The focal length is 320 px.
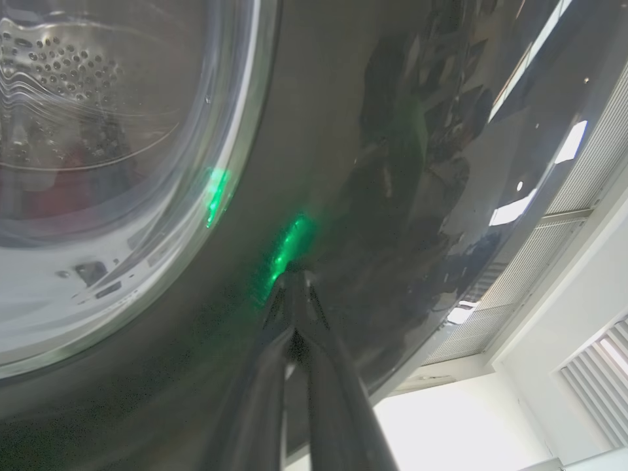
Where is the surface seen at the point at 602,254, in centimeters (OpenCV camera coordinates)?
(157.1, 10.1, 176.9)

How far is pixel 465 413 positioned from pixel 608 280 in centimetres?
124.2

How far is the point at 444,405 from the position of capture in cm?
231.5

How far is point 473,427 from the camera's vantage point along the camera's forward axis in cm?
218.8

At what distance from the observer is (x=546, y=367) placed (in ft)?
7.094

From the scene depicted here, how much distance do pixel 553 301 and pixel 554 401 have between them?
25.66 inches

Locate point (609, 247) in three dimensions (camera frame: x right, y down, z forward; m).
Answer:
(1.573, 0.064, 1.730)

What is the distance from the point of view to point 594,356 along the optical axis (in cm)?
187.3

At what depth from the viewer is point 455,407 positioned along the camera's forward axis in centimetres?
230.0

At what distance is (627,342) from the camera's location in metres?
1.715

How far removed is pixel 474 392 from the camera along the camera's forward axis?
2393 mm

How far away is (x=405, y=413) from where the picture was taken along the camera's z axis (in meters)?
2.269

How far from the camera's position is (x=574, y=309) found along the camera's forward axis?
1.955 meters

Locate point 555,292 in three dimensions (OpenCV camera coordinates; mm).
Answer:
(1513, 355, 2052)
